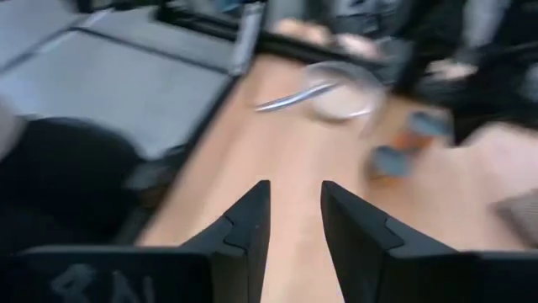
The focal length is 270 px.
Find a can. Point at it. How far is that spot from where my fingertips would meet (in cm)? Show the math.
Where the fingertips would meet: pixel (294, 198), depth: about 10.9 cm
Can: pixel (426, 126), depth: about 48.6 cm
Ahead = object depth - fingertip depth = 48.6 - 10.9 = 37.7 cm
Right of the fingertips: about 27.3 cm
Down from the fingertips: about -6.4 cm
Straight-line distance = sqrt(ahead^2 + right^2 + down^2) = sqrt(37.7^2 + 27.3^2 + (-6.4)^2) = 47.0 cm
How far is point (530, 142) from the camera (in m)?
0.577
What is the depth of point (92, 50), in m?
1.740
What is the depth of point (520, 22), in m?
0.302
